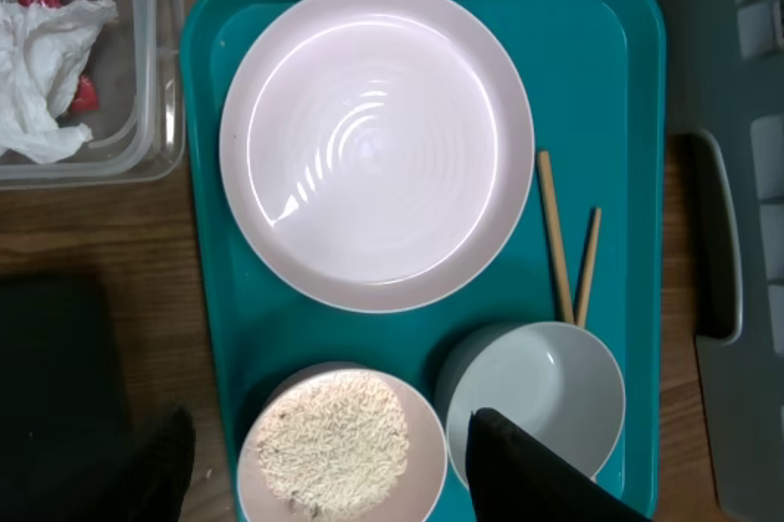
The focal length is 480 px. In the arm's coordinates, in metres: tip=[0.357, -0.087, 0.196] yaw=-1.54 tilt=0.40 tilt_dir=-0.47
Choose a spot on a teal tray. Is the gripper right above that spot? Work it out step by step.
Teal tray: pixel (581, 38)
Spot straight below the gripper: (267, 278)
Error right in the picture ≈ 0.206 m
Error up in the picture ≈ 0.155 m
Picture right, in the arm's axes = (cos(yaw), sin(yaw)) = (cos(-1.54), sin(-1.54)) = (0.031, -1.000)
Picture up, in the arm's axes = (-sin(yaw), cos(yaw)) = (1.000, 0.031)
Move = error right × picture right + error up × picture up = 0.206 × (0.031, -1.000) + 0.155 × (1.000, 0.031) = (0.161, -0.201) m
Goal = tip + move = (0.357, -0.087) + (0.161, -0.201) = (0.518, -0.288) m
Distance to move = √(0.161² + (-0.201)²) = 0.258 m
Lined up (within 0.02 m)? 0.258 ≥ 0.02, so no
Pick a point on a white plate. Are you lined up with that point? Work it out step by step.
White plate: pixel (378, 127)
Spot straight below the gripper: (267, 278)
Error right in the picture ≈ 0.066 m
Error up in the picture ≈ 0.091 m
Picture right, in the arm's axes = (cos(yaw), sin(yaw)) = (cos(-1.54), sin(-1.54)) = (0.031, -1.000)
Picture up, in the arm's axes = (-sin(yaw), cos(yaw)) = (1.000, 0.031)
Move = error right × picture right + error up × picture up = 0.066 × (0.031, -1.000) + 0.091 × (1.000, 0.031) = (0.093, -0.063) m
Goal = tip + move = (0.357, -0.087) + (0.093, -0.063) = (0.450, -0.150) m
Distance to move = √(0.093² + (-0.063)²) = 0.112 m
Lined up (within 0.02 m)? 0.112 ≥ 0.02, so no
